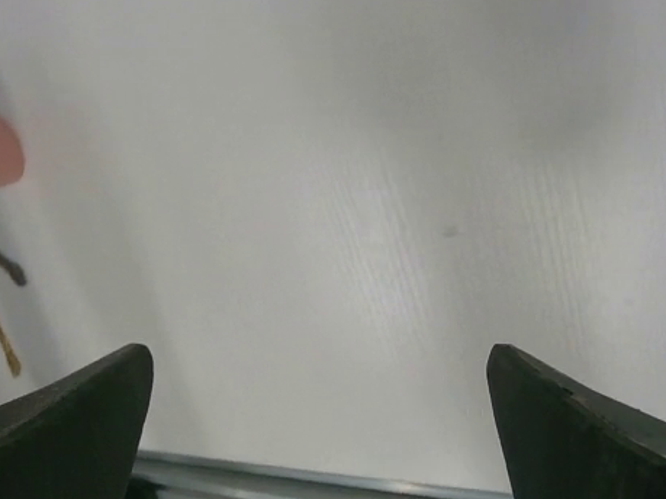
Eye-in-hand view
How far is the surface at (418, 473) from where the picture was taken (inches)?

Around 14.9 in.

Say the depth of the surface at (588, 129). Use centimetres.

About 26.2 cm.

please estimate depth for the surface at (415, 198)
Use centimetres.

Approximately 31.8 cm.

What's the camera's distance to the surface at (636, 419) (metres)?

Estimated at 0.092 m.

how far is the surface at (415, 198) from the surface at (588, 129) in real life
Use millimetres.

Roughly 94 mm.

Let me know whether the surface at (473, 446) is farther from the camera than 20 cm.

yes

